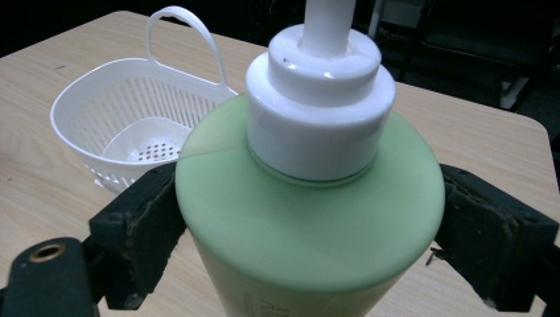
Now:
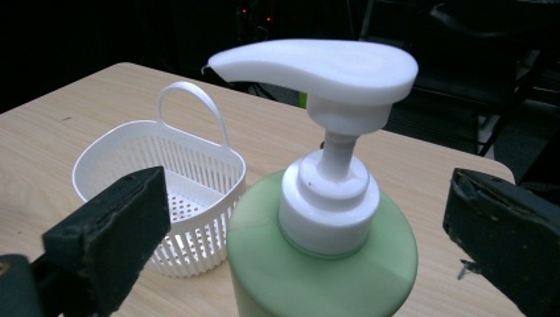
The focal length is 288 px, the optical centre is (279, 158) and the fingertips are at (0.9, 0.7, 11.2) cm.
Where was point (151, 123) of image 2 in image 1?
[141, 61]
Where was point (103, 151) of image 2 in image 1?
[88, 91]
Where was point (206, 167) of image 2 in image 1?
[202, 110]
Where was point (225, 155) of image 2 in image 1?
[222, 95]
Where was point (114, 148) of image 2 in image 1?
[100, 89]
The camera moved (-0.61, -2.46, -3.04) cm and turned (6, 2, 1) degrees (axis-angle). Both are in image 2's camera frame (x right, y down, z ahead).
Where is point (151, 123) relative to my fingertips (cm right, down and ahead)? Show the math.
Match in image 1: (141, 61)
Lens distortion: small
Without the rotation = (141, 61) rotated by (-6, -2, -1) degrees = (131, 95)
Parallax in y = 95 − 123 = -28 px
Pixels from centre = 95 − 158 = -63 px
Depth = (focal length × move down − pixels from centre × move ahead) ÷ parallax = (288 × (-2.46) − (-63) × (-3.04)) ÷ (-28) = (-708.48 − 191.52) ÷ (-28) = -900 ÷ (-28) = 32.1 cm
Right of the camera = (x − centre x) × depth ÷ focal length = (151 − 279) × 32.1 ÷ 288 = -14.3 cm
Down from the camera = (y − centre y) × depth ÷ focal length = (123 − 158) × 32.1 ÷ 288 = -3.9 cm
Offset = (right, down, depth) − fingertips = (-14.3, -3.9, 32.1) − (0.9, 0.7, 11.2) = (-15.2, -4.6, 20.9) cm
Between the fingers? no
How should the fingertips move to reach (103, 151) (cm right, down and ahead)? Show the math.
Match in image 1: (88, 91)
Lens distortion: small
Without the rotation = (88, 91) rotated by (-6, -2, -1) degrees = (76, 124)
Parallax in x = 76 − 103 = -27 px
Pixels from centre = 76 − 279 = -203 px
Depth = (focal length × move right − pixels from centre × move ahead) ÷ parallax = (288 × (-0.61) − (-203) × (-3.04)) ÷ (-27) = (-175.68 − 617.12) ÷ (-27) = -792.8 ÷ (-27) = 29.4 cm
Right of the camera = (x − centre x) × depth ÷ focal length = (103 − 279) × 29.4 ÷ 288 = -18.0 cm
Down from the camera = (y − centre y) × depth ÷ focal length = (151 − 158) × 29.4 ÷ 288 = -0.7 cm
Offset = (right, down, depth) − fingertips = (-18.0, -0.7, 29.4) − (0.9, 0.7, 11.2) = (-18.9, -1.4, 18.2) cm
Between the fingers? no
